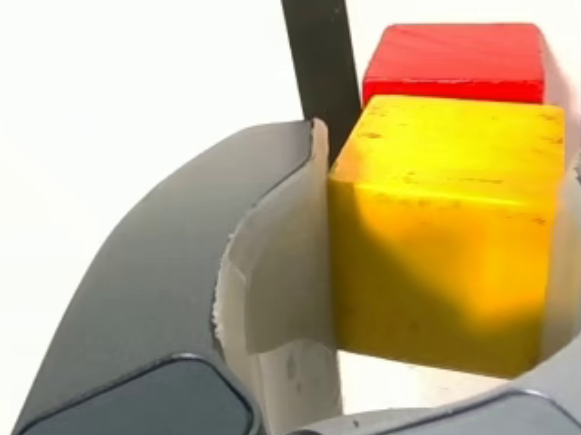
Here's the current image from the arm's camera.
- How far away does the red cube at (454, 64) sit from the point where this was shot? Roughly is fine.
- approx. 160 mm
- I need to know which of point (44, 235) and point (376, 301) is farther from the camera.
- point (44, 235)
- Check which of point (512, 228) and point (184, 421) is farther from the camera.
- point (512, 228)
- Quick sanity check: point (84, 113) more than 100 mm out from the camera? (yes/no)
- yes
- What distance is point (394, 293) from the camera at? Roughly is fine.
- approx. 120 mm
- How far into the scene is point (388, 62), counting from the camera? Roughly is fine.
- approx. 165 mm
